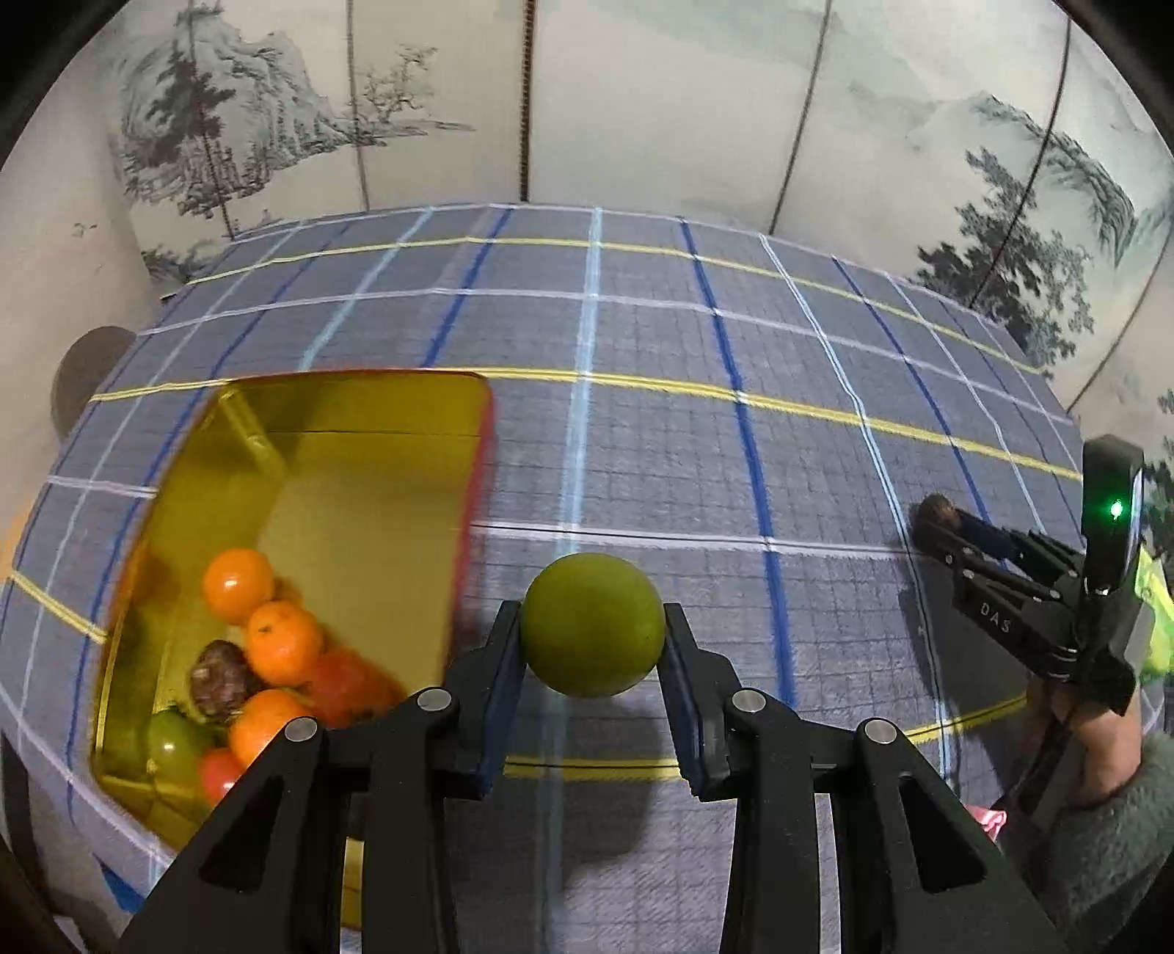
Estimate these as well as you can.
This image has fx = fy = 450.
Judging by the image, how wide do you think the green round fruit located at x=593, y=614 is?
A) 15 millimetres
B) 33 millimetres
B
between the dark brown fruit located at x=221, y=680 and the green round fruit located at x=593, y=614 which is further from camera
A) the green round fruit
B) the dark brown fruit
B
